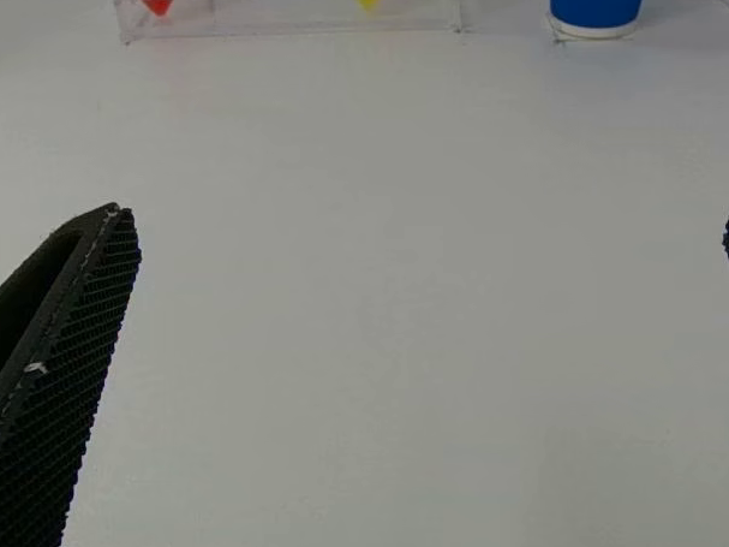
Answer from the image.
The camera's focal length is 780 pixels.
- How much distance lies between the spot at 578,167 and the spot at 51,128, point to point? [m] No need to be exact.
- 0.30 m.
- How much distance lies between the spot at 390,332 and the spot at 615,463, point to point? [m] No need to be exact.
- 0.10 m.
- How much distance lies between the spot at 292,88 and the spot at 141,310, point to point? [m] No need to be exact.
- 0.20 m.
